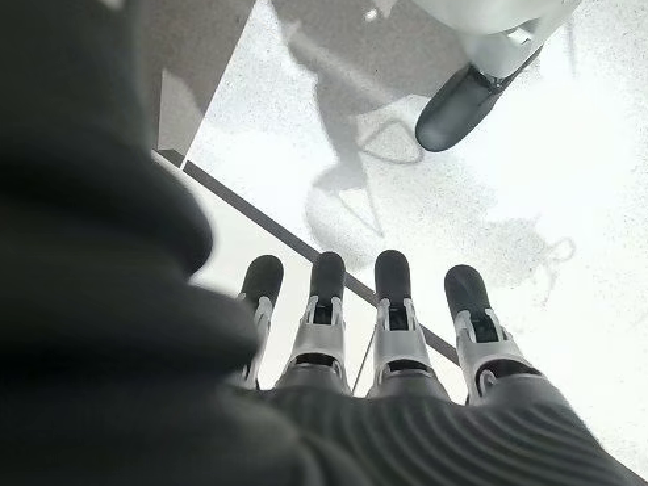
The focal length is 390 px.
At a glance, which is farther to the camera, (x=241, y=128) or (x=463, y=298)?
(x=241, y=128)

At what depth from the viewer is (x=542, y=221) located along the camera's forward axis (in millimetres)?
542

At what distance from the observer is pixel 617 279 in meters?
0.53

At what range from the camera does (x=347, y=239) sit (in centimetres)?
61.1

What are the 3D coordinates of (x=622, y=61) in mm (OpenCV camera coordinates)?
(363, -221, 486)

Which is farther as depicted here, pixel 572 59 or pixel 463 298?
pixel 572 59

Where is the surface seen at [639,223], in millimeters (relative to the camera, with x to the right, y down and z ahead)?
(416, -25, 513)

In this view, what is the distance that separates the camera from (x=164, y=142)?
0.66 meters

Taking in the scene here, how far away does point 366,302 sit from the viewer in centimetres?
51.4

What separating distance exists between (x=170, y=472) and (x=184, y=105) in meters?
0.67

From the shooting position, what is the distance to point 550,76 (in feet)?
1.67

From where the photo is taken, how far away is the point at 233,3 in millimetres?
591

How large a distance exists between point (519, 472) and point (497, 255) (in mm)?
551

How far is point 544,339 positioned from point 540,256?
0.408 ft

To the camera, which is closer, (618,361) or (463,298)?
(463,298)

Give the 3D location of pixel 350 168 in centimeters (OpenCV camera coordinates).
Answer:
(3.9, -11.1, 59.2)

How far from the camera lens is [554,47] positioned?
19.77 inches

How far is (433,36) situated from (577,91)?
196mm

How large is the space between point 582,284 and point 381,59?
1.372 feet

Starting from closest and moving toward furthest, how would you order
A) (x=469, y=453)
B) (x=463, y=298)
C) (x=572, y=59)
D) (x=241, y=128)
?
(x=469, y=453)
(x=463, y=298)
(x=572, y=59)
(x=241, y=128)

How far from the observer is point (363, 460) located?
60 mm

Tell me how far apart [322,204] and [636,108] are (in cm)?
42.1

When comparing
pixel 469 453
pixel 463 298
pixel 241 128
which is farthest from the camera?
pixel 241 128
